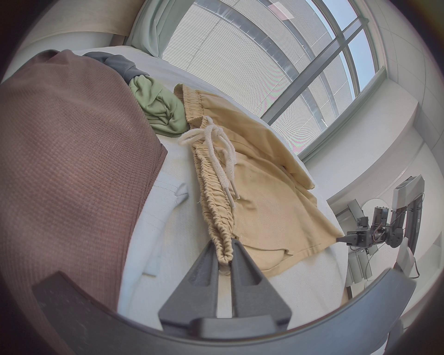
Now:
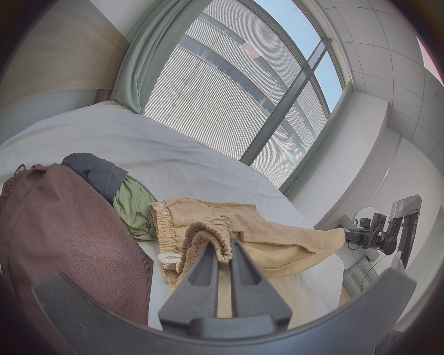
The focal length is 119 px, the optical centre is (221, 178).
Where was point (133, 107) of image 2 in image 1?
[150, 51]
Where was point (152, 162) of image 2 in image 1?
[174, 83]
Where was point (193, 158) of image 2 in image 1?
hidden
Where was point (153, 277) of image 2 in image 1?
[163, 168]
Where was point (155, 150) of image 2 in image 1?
[177, 78]
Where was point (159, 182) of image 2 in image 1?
hidden
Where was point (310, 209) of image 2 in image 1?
[323, 184]
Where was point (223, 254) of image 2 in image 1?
on the gripper
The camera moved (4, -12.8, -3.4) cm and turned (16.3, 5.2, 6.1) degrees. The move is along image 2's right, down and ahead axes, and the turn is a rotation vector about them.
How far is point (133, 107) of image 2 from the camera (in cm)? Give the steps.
Match in image 1: (150, 51)
Lens distortion: too large to triangulate
Depth by eye ≈ 69.0 cm
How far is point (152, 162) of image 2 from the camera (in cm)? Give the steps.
Match in image 1: (174, 83)
Lens distortion: too large to triangulate
Depth by eye ≈ 38.2 cm
